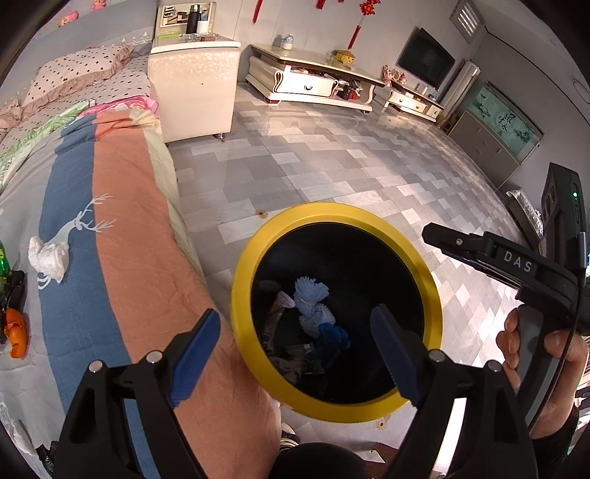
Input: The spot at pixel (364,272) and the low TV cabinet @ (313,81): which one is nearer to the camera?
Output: spot at pixel (364,272)
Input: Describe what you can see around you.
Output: I'm in a room with a bed on the left, covered by a striped blanket with some items lying on it. Below my gripper is a black bin with a yellow rim, holding a few pieces of rubbish. Further back are a white bedside cabinet, low white furniture, a wall-mounted TV and red hanging decorations.
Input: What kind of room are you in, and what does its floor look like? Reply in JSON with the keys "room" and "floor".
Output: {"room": "bedroom", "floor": "grey and white patchwork of rectangles"}
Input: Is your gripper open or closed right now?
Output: My gripper is open.
